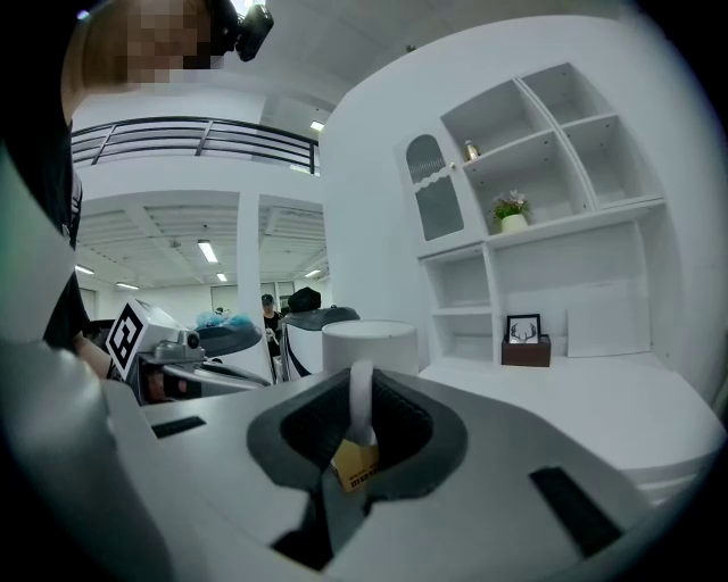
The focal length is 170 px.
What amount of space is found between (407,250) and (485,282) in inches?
20.64

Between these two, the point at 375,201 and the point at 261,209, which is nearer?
the point at 375,201

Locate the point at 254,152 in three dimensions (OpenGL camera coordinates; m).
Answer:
(-1.530, 1.872, -1.765)

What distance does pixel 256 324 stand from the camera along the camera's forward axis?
1.446 meters

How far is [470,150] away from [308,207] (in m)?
1.981

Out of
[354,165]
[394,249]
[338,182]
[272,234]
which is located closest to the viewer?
[394,249]

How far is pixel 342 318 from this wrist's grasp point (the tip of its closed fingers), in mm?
1068

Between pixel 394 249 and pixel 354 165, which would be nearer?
pixel 394 249

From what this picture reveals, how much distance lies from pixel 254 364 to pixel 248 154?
2647mm

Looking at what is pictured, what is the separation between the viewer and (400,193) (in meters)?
1.106

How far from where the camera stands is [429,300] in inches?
29.36

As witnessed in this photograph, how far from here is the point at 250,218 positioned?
4.948 ft

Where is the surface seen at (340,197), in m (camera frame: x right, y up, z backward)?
(-0.261, 0.983, -1.726)

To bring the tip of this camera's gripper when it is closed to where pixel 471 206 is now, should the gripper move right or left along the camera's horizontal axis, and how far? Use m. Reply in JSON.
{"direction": "right", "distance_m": 0.407}

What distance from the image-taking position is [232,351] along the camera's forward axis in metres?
0.635

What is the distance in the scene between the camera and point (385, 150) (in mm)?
1172

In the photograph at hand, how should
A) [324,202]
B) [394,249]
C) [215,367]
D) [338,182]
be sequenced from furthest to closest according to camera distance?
[324,202] > [338,182] > [394,249] > [215,367]

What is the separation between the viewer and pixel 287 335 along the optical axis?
1.112m

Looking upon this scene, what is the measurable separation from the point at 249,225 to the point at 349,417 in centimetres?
195.4

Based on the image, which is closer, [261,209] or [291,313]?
[291,313]

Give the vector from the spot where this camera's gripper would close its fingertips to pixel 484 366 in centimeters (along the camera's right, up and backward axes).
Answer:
(50.8, -27.9, -49.4)

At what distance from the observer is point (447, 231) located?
0.639 meters

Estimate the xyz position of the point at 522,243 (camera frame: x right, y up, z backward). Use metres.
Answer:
(0.699, 0.195, -0.590)

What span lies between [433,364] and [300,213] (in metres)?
2.605

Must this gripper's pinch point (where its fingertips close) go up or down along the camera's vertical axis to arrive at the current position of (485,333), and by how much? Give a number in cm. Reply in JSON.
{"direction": "down", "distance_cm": 17.9}

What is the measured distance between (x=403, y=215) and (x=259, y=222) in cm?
234.4

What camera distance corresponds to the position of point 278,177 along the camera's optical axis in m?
1.720
